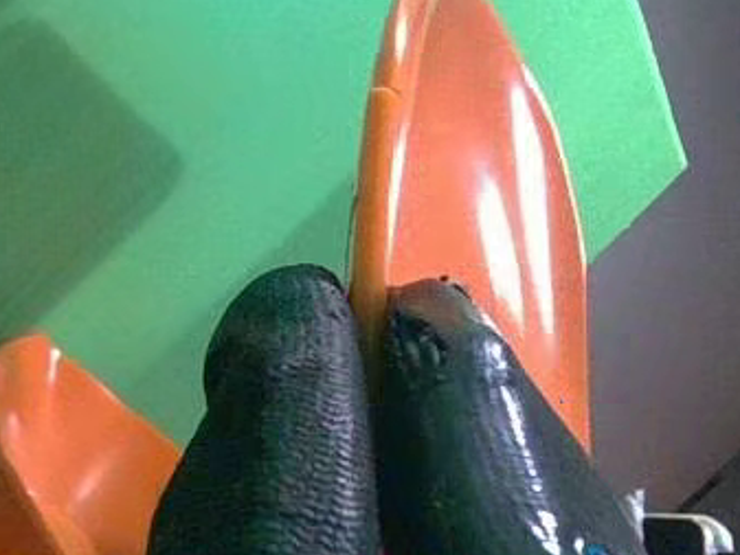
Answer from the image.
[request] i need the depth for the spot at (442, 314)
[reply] Roughly 85 millimeters.
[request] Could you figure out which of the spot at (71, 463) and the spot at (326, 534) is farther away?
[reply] The spot at (71, 463) is deeper.
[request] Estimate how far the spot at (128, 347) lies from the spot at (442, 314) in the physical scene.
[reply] That's roughly 482 millimeters.
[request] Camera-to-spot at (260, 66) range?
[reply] Roughly 482 millimeters from the viewpoint.
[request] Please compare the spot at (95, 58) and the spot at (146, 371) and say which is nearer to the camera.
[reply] The spot at (95, 58) is in front.
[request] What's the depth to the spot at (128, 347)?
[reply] I'd say 539 millimeters.
